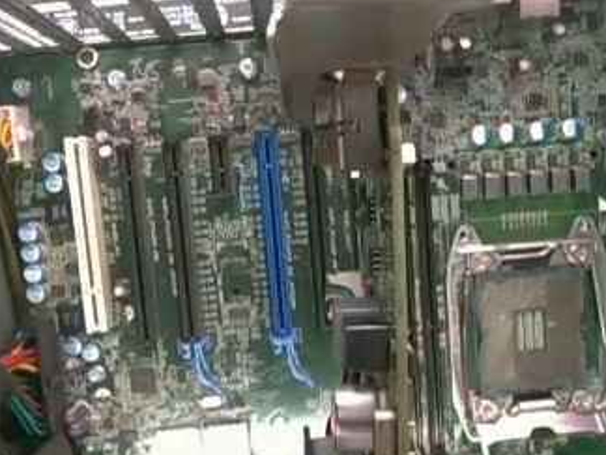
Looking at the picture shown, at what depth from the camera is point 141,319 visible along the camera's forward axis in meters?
0.330

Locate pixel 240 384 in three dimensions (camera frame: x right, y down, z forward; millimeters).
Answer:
(-29, 73, 339)

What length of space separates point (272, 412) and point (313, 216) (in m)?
0.094

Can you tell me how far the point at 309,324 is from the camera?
1.109 feet

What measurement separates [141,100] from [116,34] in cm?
3.2

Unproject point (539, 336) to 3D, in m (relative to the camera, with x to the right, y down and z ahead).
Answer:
(0.111, 0.051, 0.342)

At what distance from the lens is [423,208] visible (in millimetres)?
337

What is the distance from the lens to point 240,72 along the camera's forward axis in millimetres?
333

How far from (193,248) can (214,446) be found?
0.303ft

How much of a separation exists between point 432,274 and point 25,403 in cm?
18.6

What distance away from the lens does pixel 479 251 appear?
0.337 m

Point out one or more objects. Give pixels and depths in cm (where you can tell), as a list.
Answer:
- open CPU socket [533, 322]: 34.1 cm
- gpu [358, 379]

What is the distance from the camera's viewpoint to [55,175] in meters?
0.326

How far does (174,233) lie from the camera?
0.334m

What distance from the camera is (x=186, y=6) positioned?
27.5 centimetres
